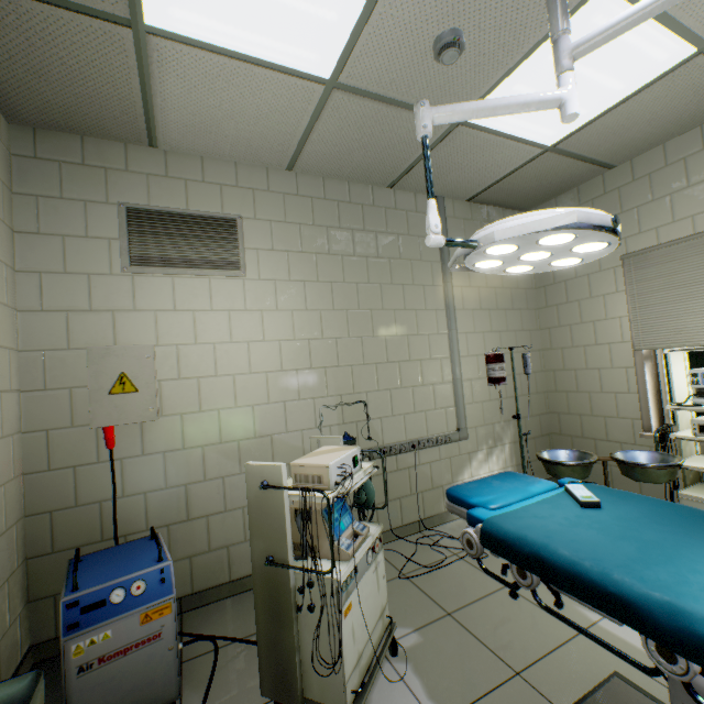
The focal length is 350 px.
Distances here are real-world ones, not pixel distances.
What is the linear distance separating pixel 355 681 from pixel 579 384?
3.56 meters

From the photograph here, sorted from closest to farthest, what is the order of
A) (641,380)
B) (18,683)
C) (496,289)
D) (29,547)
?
(18,683)
(29,547)
(641,380)
(496,289)

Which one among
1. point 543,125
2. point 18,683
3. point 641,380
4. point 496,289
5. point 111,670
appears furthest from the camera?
point 496,289

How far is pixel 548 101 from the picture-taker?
1338 mm

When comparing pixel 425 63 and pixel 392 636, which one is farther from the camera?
pixel 425 63

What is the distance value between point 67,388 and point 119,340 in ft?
1.37

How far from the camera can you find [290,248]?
117 inches

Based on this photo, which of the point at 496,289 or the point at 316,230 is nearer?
the point at 316,230

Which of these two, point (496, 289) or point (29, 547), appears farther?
point (496, 289)

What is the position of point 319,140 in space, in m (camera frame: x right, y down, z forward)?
(-0.24, -1.58, 2.63)

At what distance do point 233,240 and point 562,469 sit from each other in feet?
9.68

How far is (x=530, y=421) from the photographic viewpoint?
406cm

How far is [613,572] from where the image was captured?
1059mm

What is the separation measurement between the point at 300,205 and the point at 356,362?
1.45m

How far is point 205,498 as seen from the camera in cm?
254

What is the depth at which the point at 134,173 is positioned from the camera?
2.52m

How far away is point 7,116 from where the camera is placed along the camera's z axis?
2158 millimetres

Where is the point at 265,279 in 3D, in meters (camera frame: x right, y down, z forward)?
(-0.70, -0.59, 2.86)

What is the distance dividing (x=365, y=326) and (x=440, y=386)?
101 cm

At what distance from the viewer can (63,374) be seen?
88.6 inches

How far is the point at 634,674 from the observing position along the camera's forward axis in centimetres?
168

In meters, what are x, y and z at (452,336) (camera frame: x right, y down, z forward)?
(1.03, -0.16, 3.61)

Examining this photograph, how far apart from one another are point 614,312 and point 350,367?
107 inches
